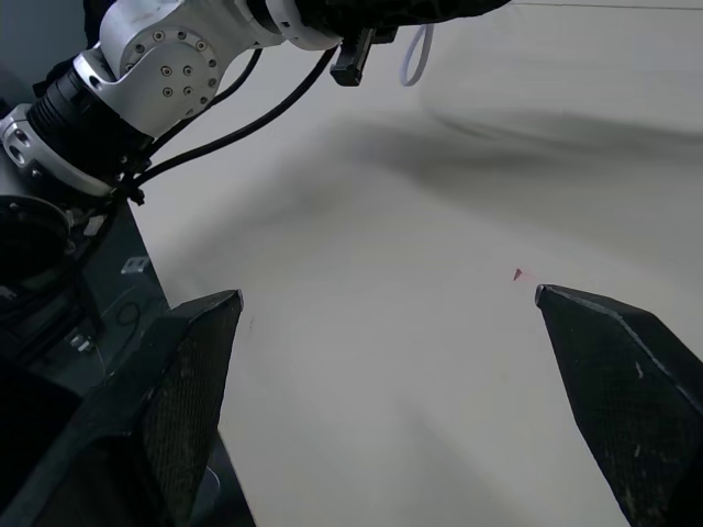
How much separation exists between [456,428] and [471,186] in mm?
144

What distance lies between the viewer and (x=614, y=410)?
0.073 m

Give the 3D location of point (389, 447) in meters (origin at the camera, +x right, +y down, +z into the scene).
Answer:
(0.018, 0.075, 0.175)

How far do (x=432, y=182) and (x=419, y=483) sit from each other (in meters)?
0.175

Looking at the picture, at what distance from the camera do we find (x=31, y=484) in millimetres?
51

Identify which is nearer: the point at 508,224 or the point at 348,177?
the point at 508,224

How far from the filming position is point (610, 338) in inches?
2.93

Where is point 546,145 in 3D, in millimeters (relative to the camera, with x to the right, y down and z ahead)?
(116, -69, 251)

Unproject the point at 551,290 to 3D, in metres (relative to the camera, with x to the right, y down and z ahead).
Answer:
(0.046, 0.006, 0.097)

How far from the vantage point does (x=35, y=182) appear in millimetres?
238

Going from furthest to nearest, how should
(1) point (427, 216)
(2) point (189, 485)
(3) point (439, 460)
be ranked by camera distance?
1. (1) point (427, 216)
2. (3) point (439, 460)
3. (2) point (189, 485)

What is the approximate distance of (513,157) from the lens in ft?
0.840

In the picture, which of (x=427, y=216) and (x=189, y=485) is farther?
(x=427, y=216)

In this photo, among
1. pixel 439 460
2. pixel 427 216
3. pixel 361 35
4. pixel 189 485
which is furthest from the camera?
pixel 427 216

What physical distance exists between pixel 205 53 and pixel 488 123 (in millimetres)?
177

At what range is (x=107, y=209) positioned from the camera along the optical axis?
27.0 centimetres

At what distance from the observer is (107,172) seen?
0.249 meters

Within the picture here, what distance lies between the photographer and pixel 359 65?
20.5 centimetres

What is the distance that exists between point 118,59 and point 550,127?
0.242 metres

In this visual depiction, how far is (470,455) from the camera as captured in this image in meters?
0.160

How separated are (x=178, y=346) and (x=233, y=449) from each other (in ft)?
0.523

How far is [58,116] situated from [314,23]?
0.144 metres
